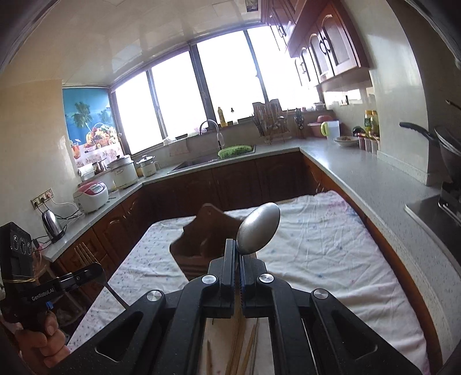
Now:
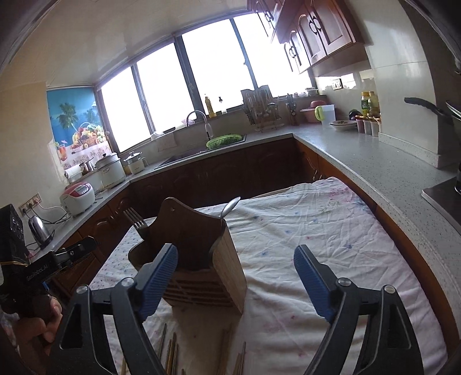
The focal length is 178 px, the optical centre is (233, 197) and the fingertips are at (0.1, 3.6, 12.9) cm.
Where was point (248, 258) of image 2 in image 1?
[260, 255]
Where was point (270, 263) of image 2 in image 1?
[277, 259]
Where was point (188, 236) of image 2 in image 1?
[219, 236]
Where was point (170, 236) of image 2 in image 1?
[203, 235]
